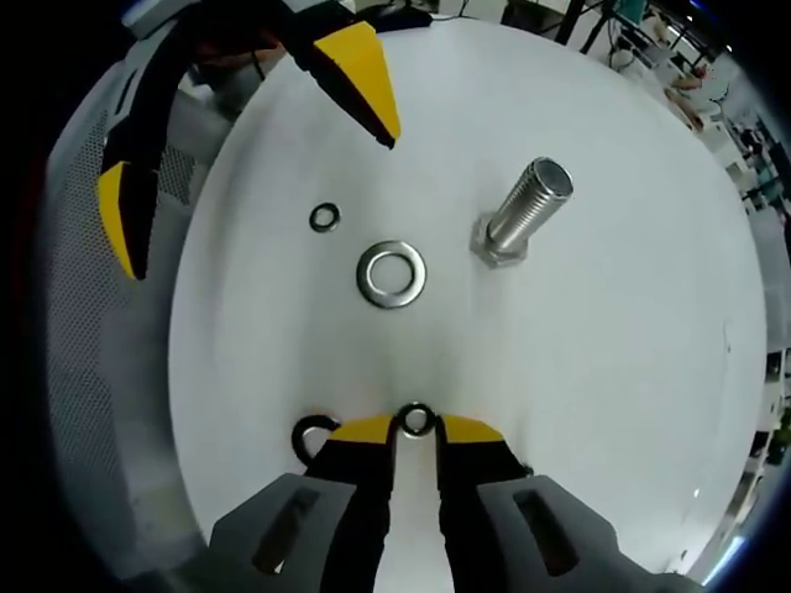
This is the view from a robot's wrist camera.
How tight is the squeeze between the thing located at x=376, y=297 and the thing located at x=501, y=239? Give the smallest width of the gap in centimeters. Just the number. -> 2.6
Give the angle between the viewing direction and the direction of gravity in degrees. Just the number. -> 11
